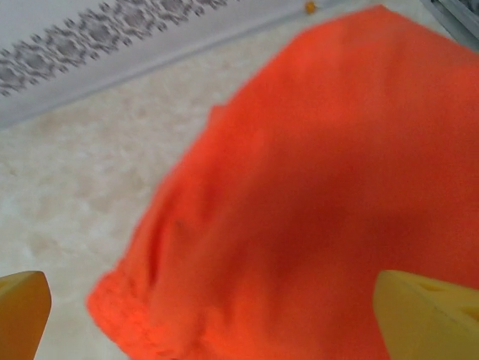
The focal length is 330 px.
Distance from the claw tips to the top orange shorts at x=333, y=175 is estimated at 12 cm.
